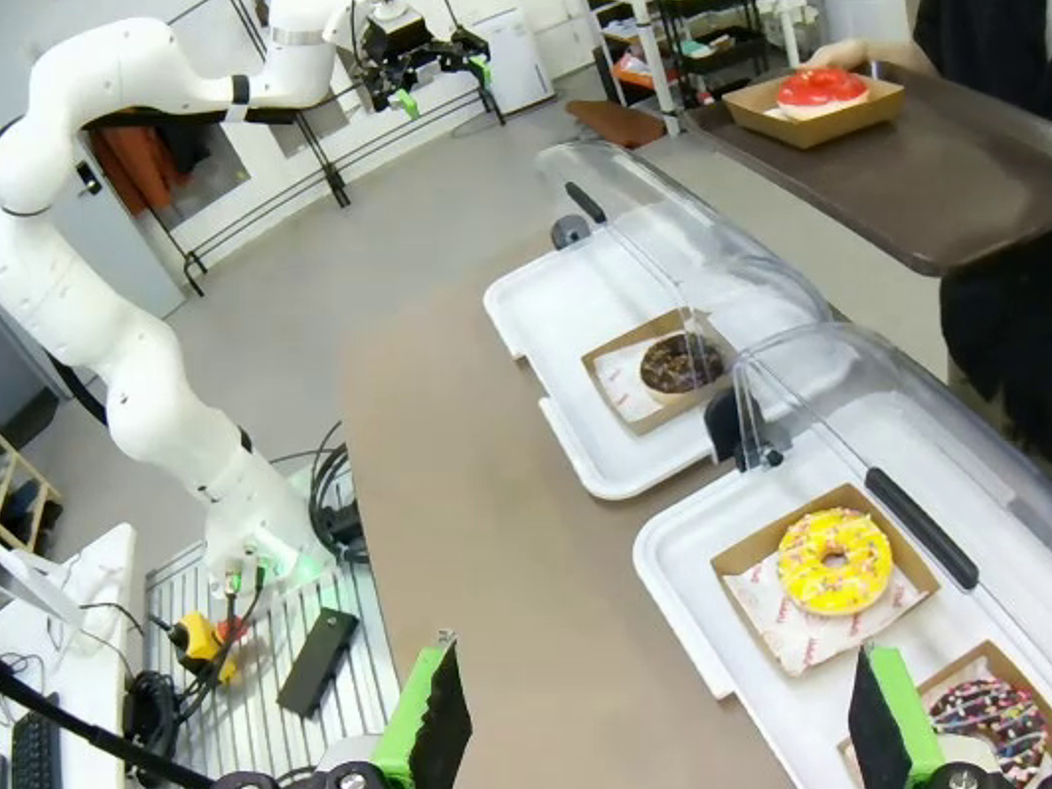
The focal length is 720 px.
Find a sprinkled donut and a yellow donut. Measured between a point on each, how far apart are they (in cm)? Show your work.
Sprinkled donut: pixel (987, 708), depth ≈ 43.4 cm
Yellow donut: pixel (847, 588), depth ≈ 54.2 cm
Offset across the image ≈ 10.5 cm
Depth offset = 54.2 − 43.4 = 10.8 cm
Total distance = √(offset across the image² + depth offset²) = √(10.5² + 10.8²) = 15.1 cm
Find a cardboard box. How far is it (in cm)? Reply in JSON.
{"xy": [649, 331], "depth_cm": 81.7}
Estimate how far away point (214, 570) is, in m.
0.911
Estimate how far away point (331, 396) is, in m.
2.478
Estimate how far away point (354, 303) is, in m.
2.875
